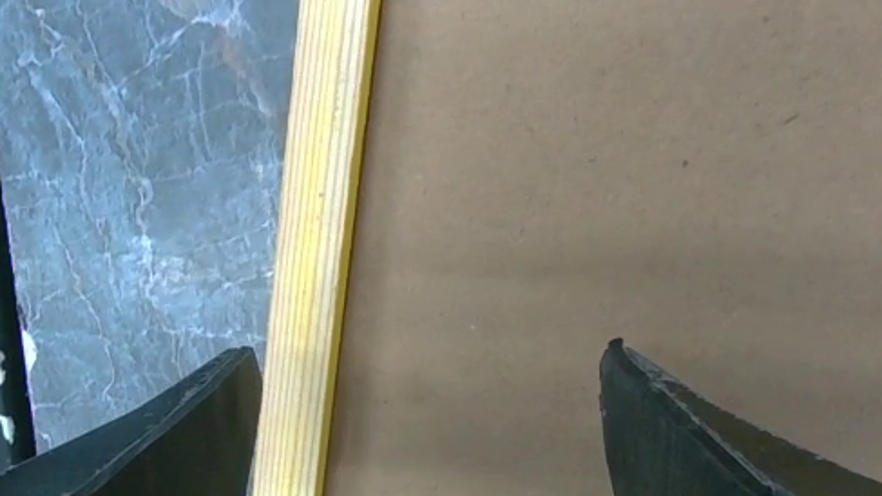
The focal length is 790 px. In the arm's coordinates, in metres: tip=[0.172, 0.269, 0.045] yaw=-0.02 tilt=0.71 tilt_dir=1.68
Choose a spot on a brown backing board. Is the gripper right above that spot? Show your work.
Brown backing board: pixel (783, 129)
Spot straight below the gripper: (443, 326)
Gap right in the picture ≈ 0.070 m
Gap up in the picture ≈ 0.044 m
Picture right, in the arm's axes = (cos(yaw), sin(yaw)) = (cos(-0.02), sin(-0.02)) = (1.000, -0.020)
Picture up, in the arm's axes = (-sin(yaw), cos(yaw)) = (0.020, 1.000)
Move = gap right × picture right + gap up × picture up = 0.070 × (1.000, -0.020) + 0.044 × (0.020, 1.000) = (0.071, 0.043) m
Target = tip + move = (0.172, 0.269) + (0.071, 0.043) = (0.243, 0.312) m
Length of the move = √(0.071² + 0.043²) = 0.083 m
Lined up (within 0.02 m)? 0.083 ≥ 0.02, so no
